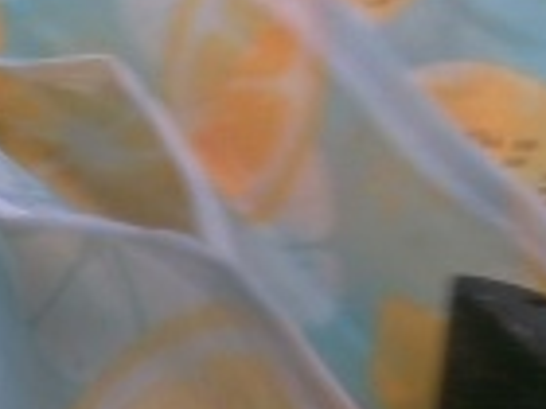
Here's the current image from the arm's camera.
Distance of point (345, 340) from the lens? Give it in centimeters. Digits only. 9.4
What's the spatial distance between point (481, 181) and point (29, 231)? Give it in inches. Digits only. 2.0
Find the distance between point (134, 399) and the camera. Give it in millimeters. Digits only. 82
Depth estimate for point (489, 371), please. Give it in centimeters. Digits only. 8.8
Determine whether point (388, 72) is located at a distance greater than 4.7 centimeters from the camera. Yep.
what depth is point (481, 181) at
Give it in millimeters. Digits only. 100
